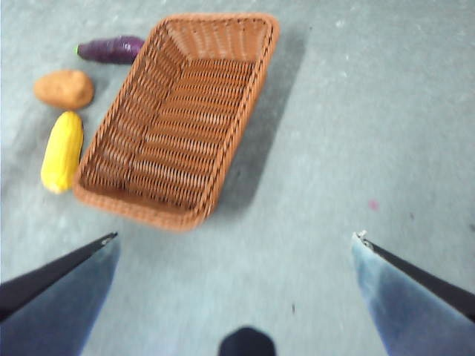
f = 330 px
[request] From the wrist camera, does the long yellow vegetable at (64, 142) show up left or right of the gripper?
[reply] Left
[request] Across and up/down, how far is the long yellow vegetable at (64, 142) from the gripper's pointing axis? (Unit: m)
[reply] Left: 0.253 m, down: 0.055 m
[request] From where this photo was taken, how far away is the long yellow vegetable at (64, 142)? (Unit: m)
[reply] About 0.479 m
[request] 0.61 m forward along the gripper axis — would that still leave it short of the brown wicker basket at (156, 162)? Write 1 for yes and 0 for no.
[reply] 0
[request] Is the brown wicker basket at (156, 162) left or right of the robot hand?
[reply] Left
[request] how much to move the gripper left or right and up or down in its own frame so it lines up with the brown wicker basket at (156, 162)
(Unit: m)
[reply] Left: 0.117 m, down: 0.073 m
